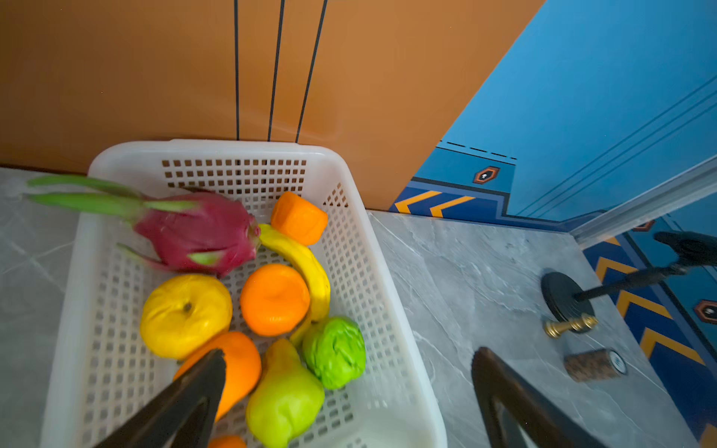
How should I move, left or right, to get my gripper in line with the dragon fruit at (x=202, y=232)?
Confirmed: left.

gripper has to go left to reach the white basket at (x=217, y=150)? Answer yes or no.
Yes.

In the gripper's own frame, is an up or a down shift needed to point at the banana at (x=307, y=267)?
For pointing at the banana at (x=307, y=267), the required vertical shift in the gripper frame is down.

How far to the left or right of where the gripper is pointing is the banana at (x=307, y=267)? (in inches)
Roughly 2.2in to the left for the banana at (x=307, y=267).

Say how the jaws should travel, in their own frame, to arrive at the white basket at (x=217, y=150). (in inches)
In the gripper's frame, the offset from the fingertips to the white basket at (x=217, y=150) is 5.9in to the left, 1.0in up and 8.9in forward.

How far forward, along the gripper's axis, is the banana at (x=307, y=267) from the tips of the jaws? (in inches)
That'd be 7.9in.

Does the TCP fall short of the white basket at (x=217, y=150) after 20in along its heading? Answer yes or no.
No.

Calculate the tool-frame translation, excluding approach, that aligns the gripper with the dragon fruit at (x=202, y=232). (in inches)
To center the dragon fruit at (x=202, y=232) on the tool axis, the gripper moves 5.8in to the left and 1.4in down.

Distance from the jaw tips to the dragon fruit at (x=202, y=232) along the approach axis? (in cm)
Estimated 15.5cm.

